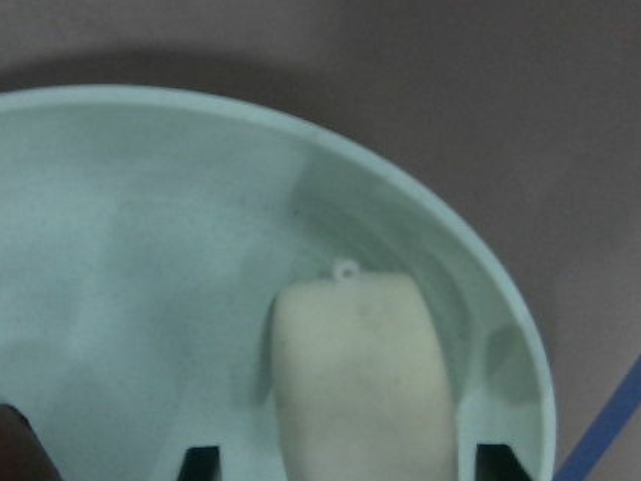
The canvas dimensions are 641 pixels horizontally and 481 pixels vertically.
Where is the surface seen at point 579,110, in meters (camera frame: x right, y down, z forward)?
(0.060, -0.030, 0.166)

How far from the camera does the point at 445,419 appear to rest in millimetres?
156

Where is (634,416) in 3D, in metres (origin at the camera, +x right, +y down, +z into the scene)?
(0.091, 0.051, 0.208)

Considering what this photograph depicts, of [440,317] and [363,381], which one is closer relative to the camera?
[363,381]

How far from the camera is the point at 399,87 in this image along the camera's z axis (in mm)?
157

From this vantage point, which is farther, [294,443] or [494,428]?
[494,428]

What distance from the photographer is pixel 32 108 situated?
0.12m

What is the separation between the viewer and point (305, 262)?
0.550 ft

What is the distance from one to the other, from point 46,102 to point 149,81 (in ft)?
0.10

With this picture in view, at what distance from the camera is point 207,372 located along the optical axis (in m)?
0.18

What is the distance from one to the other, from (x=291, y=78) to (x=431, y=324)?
0.06 meters

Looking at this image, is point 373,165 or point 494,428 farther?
point 494,428

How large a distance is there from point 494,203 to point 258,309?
6.3 cm

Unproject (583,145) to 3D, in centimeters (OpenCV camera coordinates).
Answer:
(6.3, -2.3, 17.0)

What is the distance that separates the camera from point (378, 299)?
0.16 metres

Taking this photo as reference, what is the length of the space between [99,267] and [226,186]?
0.117ft

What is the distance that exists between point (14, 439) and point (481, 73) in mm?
136

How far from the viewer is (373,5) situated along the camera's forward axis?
149 mm

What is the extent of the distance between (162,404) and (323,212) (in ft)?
0.22

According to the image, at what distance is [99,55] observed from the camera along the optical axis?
144 mm

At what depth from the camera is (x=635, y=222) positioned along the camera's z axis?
0.18 m
